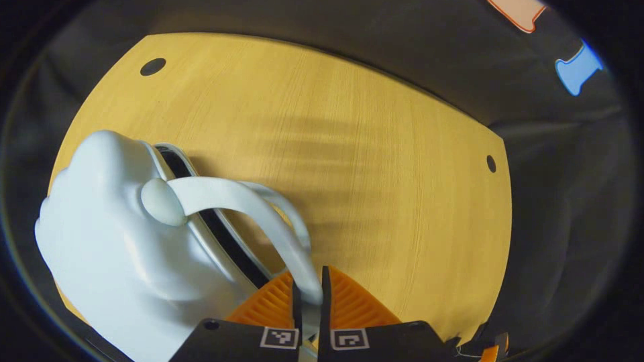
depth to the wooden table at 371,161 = 36.7 centimeters
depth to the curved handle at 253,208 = 11.5 centimeters
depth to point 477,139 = 50.4 centimeters
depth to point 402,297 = 32.4 centimeters
